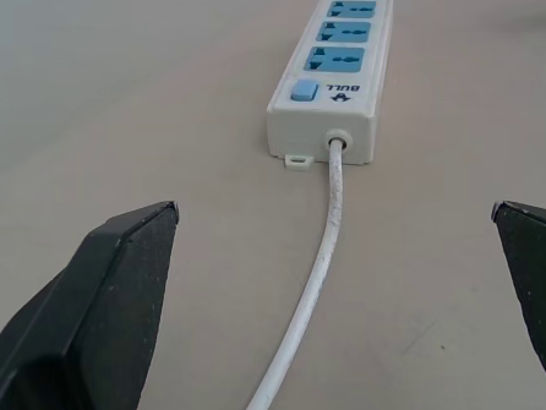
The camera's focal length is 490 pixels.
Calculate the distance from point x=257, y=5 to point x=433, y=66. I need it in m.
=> approximately 0.193 meters
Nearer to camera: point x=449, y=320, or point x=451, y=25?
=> point x=449, y=320
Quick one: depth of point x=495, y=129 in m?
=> approximately 0.266 meters
